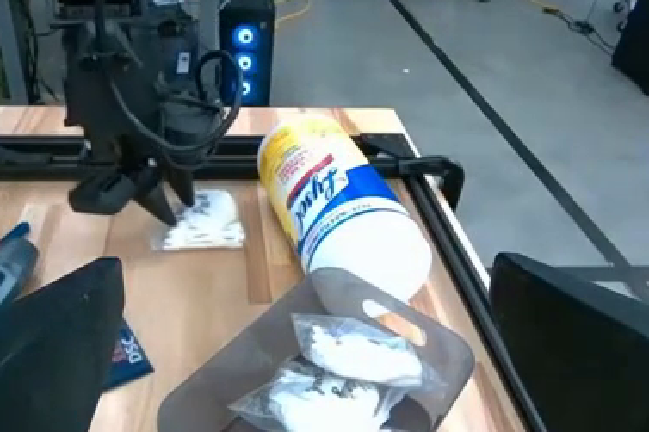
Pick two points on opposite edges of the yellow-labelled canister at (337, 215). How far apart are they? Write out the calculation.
True size ≈ 10.2 cm
Endpoints: (293, 246), (386, 183)
Size in the image = √((386 − 293)² + (246 − 183)²) = 112 px
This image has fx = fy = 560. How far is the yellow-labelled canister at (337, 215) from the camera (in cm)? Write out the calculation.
Distance = focal length × true size ÷ size in the image = 560 × 10.2 ÷ 112 = 51.0 cm
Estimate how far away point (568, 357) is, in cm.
8.5
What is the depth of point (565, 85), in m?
3.232
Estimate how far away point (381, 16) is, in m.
4.032
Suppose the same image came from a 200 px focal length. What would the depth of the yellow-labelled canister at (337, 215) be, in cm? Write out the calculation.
Distance = focal length × true size ÷ size in the image = 200 × 10.2 ÷ 112 = 18.2 cm
